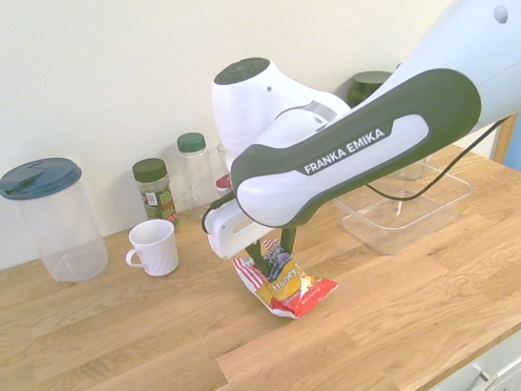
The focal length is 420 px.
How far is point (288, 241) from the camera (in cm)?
71.0
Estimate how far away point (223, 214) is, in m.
0.57
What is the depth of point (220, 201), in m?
0.57
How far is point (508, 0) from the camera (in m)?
0.28
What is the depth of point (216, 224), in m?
0.57
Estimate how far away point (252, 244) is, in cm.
64.6
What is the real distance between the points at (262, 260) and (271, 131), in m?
0.28
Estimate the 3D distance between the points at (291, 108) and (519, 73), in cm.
23.3
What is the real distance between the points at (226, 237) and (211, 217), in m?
0.04
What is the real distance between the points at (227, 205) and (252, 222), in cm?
5.0
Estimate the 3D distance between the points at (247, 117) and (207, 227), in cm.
17.1
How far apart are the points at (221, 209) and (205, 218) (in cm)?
2.5
